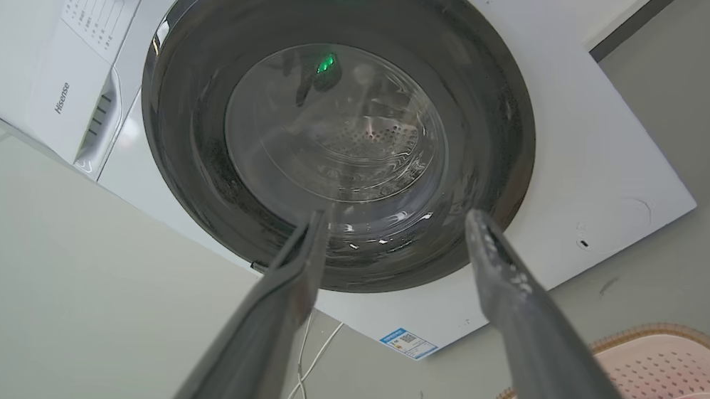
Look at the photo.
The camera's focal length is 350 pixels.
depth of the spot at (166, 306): 52.5 inches
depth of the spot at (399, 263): 22.6 inches
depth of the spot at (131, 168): 21.8 inches
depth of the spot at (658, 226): 20.3 inches
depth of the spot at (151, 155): 19.9 inches
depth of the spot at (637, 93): 29.7 inches
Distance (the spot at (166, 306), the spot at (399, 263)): 43.6 inches
